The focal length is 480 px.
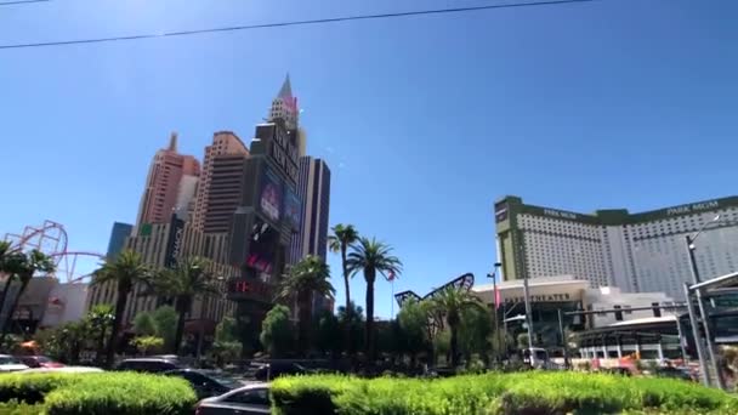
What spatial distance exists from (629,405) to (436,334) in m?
58.2

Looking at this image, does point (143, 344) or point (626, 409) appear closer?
point (626, 409)

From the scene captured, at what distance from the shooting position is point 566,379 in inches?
316

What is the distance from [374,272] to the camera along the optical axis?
50656 millimetres

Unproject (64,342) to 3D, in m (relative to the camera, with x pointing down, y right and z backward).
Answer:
(17.14, -38.51, -60.16)

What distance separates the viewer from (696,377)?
119 feet

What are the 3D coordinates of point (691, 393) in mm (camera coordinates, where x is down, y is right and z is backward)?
(3374, 5836, -8602)

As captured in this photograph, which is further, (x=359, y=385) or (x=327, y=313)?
(x=327, y=313)

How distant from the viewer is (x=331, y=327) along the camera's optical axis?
2290 inches

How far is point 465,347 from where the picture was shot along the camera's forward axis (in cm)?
5931

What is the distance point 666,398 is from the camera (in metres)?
8.30

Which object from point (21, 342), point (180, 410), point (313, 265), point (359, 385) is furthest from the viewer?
point (21, 342)

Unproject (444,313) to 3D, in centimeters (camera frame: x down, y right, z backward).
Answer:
(1165, 832, -5209)

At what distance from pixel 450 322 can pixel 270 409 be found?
39808 mm

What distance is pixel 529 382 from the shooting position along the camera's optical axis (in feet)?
25.4

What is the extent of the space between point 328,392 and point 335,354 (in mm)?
50455

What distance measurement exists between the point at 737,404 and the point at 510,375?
12.0ft

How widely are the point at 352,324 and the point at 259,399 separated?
151 ft

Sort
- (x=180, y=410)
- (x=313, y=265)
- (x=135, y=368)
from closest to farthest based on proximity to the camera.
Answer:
(x=180, y=410) < (x=135, y=368) < (x=313, y=265)

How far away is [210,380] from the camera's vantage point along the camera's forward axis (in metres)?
19.0

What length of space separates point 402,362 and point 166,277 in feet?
107

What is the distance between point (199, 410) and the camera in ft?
39.7

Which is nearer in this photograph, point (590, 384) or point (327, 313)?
point (590, 384)
